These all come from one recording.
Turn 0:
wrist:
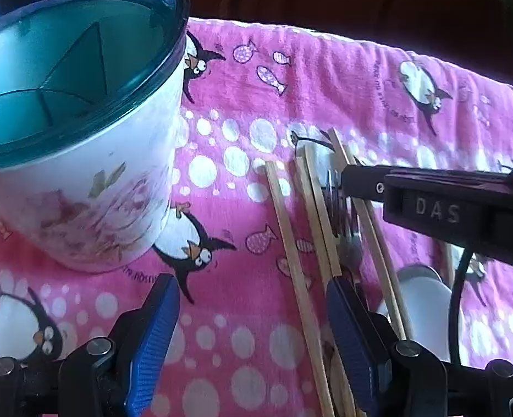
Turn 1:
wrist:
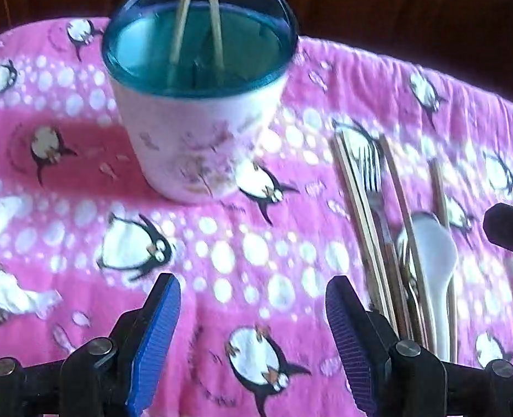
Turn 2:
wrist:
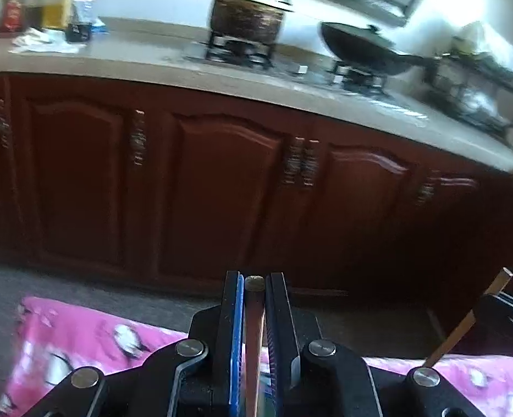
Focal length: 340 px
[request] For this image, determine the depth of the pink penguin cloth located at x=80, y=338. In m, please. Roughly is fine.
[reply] 0.38 m
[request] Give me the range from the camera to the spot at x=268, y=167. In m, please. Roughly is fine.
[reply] 0.88 m
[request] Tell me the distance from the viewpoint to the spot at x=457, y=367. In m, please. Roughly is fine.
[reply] 0.45 m
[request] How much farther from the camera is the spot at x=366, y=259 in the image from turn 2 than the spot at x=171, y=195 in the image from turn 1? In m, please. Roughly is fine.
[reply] 0.87 m
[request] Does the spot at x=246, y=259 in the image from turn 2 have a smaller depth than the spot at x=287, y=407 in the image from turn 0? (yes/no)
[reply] No
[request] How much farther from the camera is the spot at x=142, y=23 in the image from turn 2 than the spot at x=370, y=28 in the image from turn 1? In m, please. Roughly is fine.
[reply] 0.24 m
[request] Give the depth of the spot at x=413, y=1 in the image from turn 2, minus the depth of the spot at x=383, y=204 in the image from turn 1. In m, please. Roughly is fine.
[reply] 0.76 m
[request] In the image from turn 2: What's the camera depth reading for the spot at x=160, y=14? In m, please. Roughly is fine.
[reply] 1.09 m
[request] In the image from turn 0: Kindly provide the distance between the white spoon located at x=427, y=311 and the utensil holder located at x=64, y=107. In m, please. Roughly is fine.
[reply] 0.21 m
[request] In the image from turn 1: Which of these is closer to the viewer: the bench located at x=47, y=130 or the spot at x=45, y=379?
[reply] The spot at x=45, y=379
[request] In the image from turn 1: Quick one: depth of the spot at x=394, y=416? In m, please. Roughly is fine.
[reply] 0.06 m
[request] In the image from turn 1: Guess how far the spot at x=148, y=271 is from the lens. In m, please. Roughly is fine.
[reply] 0.22 m
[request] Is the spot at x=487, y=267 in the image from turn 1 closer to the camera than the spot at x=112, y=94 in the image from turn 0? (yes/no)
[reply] No
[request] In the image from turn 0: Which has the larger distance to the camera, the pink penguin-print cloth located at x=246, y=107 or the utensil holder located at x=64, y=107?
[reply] The pink penguin-print cloth
